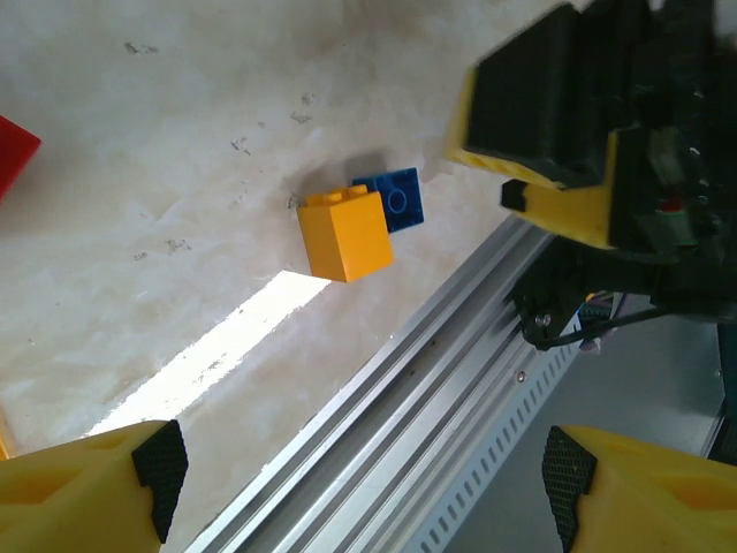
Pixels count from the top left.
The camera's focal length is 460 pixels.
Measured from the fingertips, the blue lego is eighteen centimetres away.
